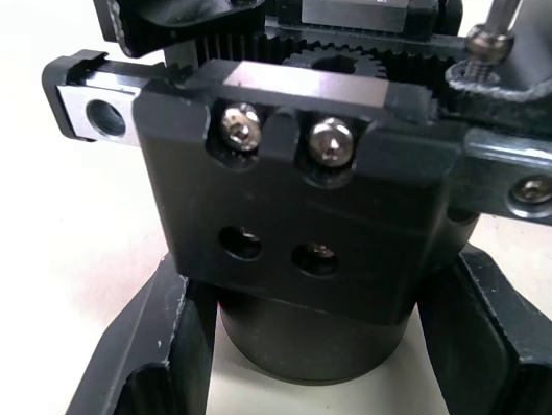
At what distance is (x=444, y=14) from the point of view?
77mm

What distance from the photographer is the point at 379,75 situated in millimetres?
63

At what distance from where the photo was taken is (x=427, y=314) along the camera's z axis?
0.079m

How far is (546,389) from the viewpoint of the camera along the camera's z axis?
2.22 inches

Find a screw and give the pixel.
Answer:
(489, 41)

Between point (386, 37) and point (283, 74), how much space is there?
2.5 centimetres

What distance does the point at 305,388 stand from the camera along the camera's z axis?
0.292 ft

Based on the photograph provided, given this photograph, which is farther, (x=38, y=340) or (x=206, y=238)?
(x=38, y=340)

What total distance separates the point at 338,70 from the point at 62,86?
4.4 cm

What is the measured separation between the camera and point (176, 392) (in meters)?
0.061

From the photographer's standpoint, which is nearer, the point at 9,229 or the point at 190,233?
the point at 190,233

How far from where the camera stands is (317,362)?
80mm

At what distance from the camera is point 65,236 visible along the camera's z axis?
0.116 m

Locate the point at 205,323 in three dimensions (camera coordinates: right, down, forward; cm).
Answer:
(-1.3, 2.2, 7.6)

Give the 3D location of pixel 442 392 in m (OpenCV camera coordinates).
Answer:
(0.030, 0.033, 0.072)

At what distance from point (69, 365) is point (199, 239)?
0.185ft

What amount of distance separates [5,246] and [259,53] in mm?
92
